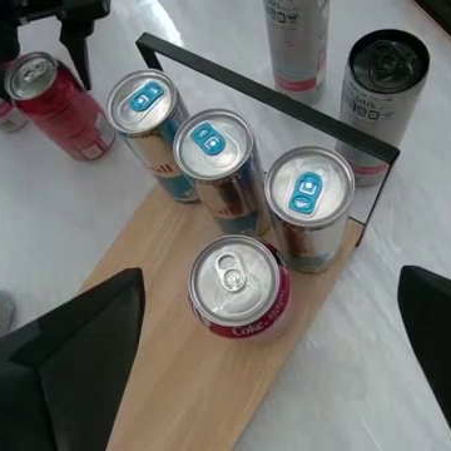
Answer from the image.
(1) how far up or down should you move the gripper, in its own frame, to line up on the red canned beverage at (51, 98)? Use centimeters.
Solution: up 3.3
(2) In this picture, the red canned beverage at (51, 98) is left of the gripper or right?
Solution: left
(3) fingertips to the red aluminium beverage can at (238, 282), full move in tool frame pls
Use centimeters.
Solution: left 0.8, down 5.9 and forward 11.5
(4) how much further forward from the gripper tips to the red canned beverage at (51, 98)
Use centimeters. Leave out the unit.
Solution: 30.2
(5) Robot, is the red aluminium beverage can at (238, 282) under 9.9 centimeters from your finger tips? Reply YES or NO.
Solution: NO
